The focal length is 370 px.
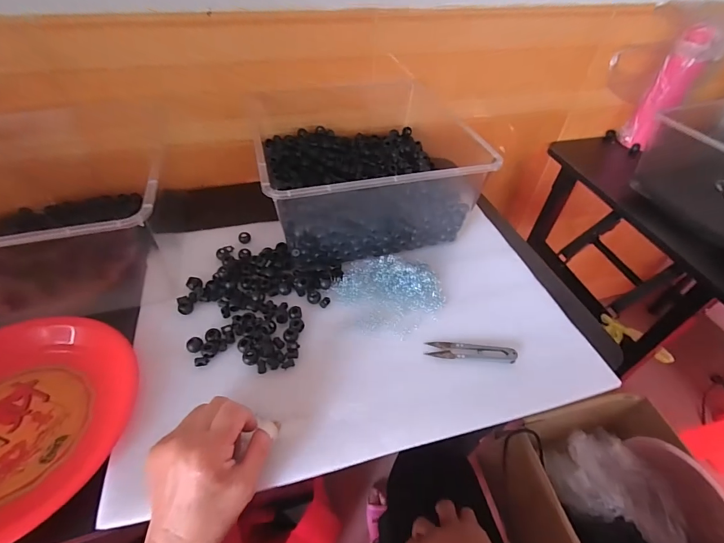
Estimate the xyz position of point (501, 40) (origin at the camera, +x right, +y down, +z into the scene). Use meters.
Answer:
(0.266, -0.440, 0.701)

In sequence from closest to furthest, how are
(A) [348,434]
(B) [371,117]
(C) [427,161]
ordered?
(A) [348,434] < (C) [427,161] < (B) [371,117]

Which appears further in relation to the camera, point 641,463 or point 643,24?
point 643,24

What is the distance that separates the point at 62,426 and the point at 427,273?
434 millimetres

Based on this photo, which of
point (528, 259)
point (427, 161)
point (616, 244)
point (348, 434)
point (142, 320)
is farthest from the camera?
point (616, 244)

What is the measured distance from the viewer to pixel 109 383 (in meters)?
0.38

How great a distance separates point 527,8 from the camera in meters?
0.67

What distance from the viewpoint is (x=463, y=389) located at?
0.40 m

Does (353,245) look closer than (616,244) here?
Yes

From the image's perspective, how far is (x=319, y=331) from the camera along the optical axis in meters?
0.44

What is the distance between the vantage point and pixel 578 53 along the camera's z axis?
0.71m

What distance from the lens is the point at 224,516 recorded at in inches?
11.30

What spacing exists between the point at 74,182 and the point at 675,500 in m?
1.13

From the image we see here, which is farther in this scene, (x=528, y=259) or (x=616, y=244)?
(x=616, y=244)

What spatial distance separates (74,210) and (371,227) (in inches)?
19.18

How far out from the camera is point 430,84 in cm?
76.3

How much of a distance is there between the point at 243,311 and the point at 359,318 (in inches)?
5.70

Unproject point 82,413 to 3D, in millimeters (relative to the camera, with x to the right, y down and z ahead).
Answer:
(-283, 144, 373)

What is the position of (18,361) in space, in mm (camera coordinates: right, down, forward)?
(-369, 97, 396)

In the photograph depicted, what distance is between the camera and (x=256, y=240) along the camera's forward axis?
1.807ft

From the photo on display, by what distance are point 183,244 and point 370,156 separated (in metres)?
0.33

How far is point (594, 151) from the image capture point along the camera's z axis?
0.88 meters

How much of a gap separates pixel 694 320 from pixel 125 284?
1.58m
